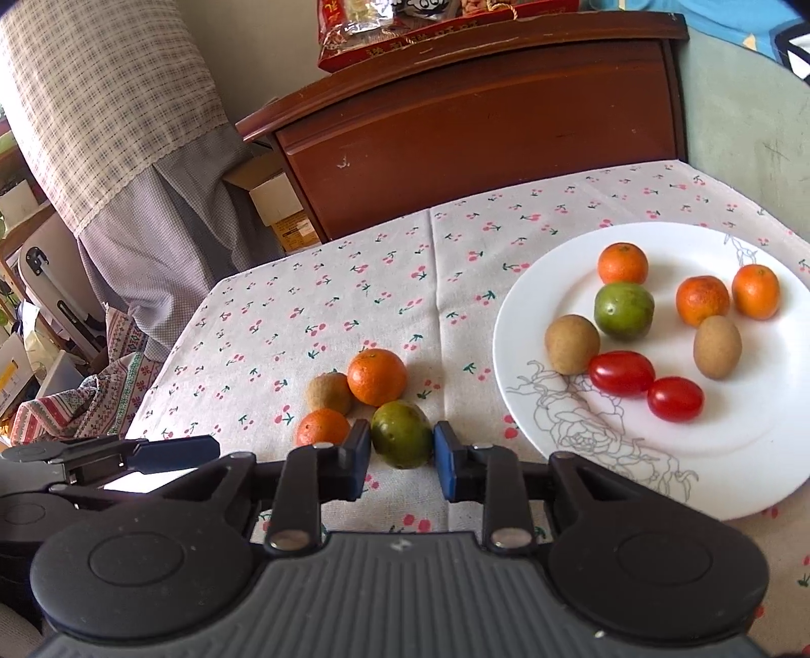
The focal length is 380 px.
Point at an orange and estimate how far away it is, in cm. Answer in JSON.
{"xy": [378, 375], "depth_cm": 19.1}
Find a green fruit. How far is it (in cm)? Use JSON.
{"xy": [400, 428], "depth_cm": 13.8}
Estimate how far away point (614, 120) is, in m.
0.288
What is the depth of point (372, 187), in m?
0.385
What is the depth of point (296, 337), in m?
0.285
